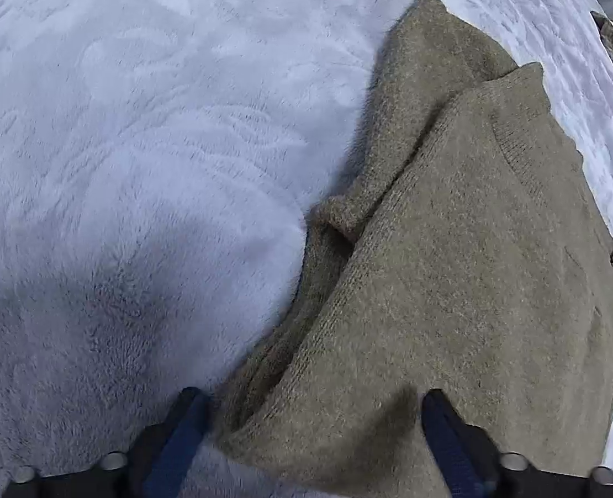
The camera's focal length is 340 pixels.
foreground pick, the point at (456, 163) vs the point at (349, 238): the point at (349, 238)
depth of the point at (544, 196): 7.1 in
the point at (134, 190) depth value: 3.6 in
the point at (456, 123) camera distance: 5.7 in
